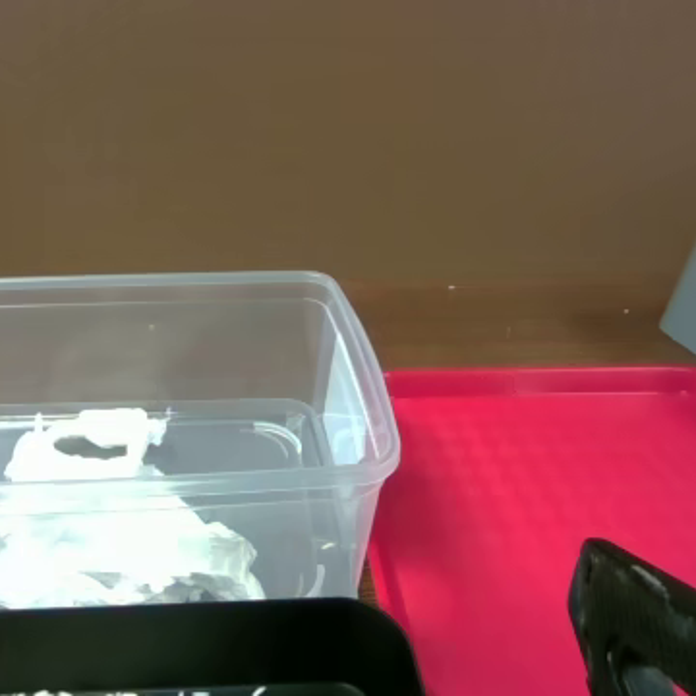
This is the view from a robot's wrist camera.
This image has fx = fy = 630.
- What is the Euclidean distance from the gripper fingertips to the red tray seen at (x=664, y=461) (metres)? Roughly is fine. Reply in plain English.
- Distance from the claw tips to the red tray is estimated at 0.37 m.
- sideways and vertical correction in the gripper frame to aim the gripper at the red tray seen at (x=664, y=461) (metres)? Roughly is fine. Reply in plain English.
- The sideways and vertical offset from the gripper's axis to the red tray seen at (x=664, y=461) is 0.24 m right and 0.16 m down.
